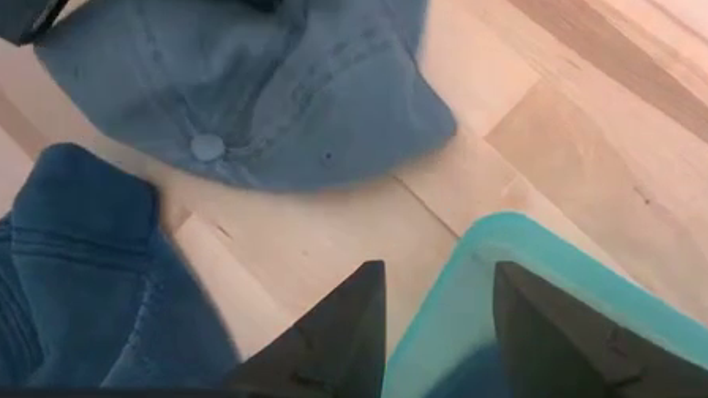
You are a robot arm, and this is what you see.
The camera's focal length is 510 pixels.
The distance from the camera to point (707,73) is 9.8 in.
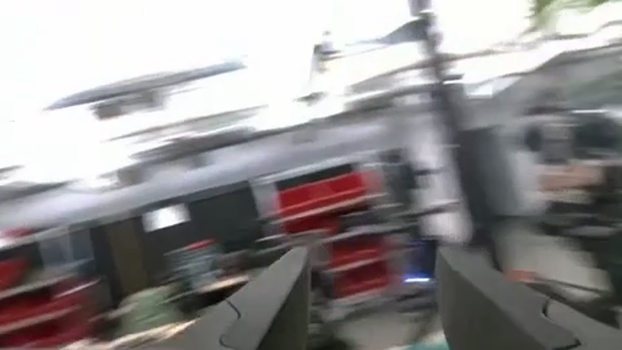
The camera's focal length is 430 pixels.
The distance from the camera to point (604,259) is 116.0 in.
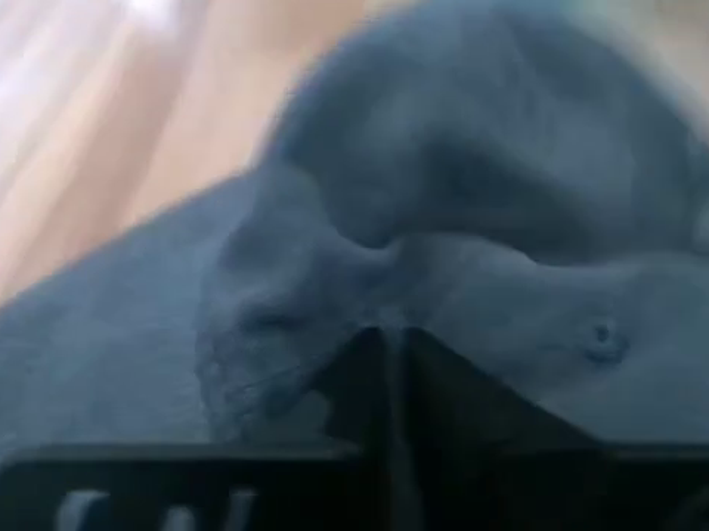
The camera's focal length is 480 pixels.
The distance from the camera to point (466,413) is 2.7 in.
